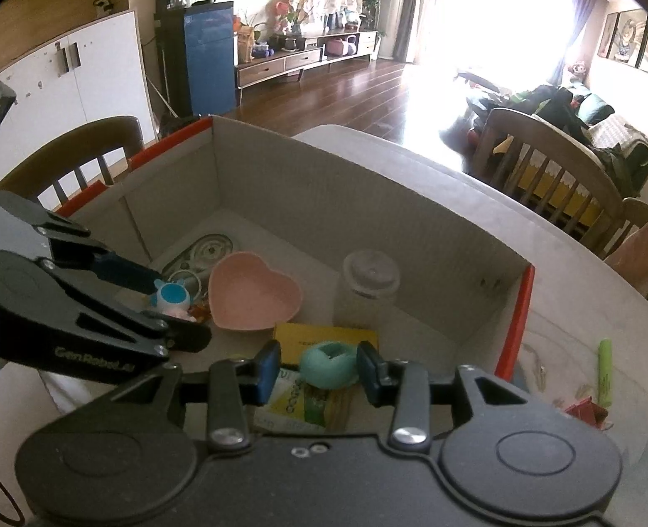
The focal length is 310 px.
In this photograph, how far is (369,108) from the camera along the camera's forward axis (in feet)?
7.908

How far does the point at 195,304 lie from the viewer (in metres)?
0.241

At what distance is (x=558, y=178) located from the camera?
0.676 meters

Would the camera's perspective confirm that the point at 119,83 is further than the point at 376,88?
No

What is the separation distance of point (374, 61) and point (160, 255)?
14.590ft

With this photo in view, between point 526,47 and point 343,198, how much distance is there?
470.0 cm

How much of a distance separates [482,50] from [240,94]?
346.1cm

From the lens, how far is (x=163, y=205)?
251 mm

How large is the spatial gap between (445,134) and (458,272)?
2.491 metres

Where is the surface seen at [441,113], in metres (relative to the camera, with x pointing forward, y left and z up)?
(2.563, -1.120, 1.440)

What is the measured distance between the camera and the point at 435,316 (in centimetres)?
24.0

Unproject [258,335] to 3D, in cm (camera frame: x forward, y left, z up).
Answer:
(23.1, 5.0, -5.5)

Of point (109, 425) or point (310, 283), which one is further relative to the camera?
point (310, 283)

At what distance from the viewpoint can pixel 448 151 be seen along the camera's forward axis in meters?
2.072

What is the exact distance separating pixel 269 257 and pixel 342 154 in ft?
0.693

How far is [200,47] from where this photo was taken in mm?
1537

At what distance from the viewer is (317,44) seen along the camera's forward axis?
8.829 feet

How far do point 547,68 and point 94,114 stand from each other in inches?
192.71

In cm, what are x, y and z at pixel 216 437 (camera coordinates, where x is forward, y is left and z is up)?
(5.3, 2.2, -3.5)

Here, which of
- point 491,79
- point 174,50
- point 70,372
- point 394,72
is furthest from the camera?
point 394,72

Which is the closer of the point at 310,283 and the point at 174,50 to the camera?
the point at 310,283

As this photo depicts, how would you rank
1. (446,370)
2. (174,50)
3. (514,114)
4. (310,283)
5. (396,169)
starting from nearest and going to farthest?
(446,370) < (310,283) < (396,169) < (514,114) < (174,50)

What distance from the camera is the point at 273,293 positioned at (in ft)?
0.771
